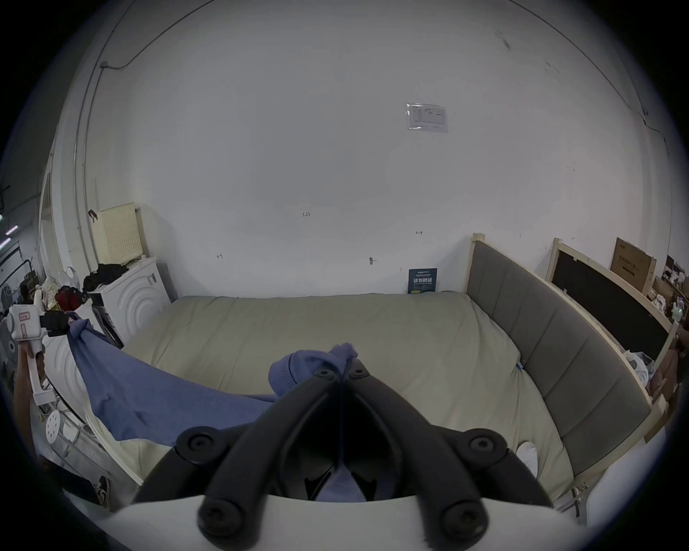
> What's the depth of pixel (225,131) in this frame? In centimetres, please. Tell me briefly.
The camera is 86.5 centimetres from pixel (225,131).
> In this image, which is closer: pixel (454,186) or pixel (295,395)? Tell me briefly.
Pixel (295,395), by the look of it.
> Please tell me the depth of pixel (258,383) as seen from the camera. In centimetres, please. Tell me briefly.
It's about 61.1 centimetres away.
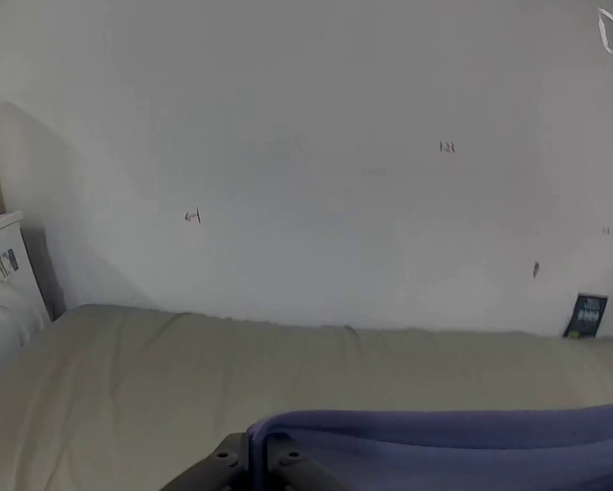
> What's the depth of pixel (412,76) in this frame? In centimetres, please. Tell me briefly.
The camera is 65.9 centimetres from pixel (412,76).
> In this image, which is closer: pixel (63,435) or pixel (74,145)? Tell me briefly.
Pixel (63,435), by the look of it.
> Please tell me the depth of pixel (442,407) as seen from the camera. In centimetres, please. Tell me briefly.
It's about 49.3 centimetres away.
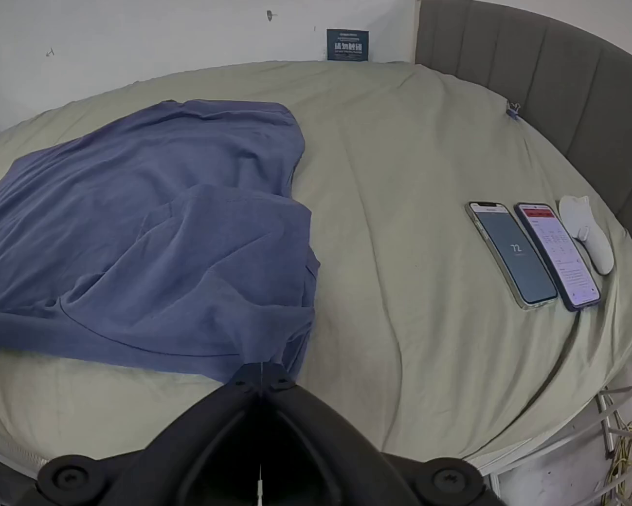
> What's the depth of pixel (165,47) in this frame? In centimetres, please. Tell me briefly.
The camera is 77.1 centimetres from pixel (165,47).
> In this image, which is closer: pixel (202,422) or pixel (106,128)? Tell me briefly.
Pixel (202,422), by the look of it.
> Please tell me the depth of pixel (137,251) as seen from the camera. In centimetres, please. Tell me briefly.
It's about 17.6 centimetres away.
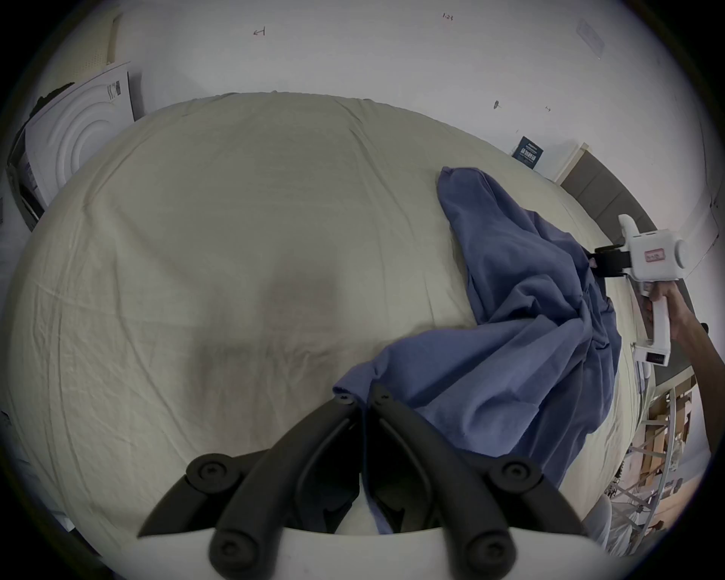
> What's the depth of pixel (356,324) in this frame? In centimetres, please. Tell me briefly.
The camera is 12.9 centimetres from pixel (356,324).
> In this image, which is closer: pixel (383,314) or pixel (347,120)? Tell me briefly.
Pixel (383,314), by the look of it.
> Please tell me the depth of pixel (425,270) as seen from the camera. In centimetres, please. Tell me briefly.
It's about 16.4 centimetres away.
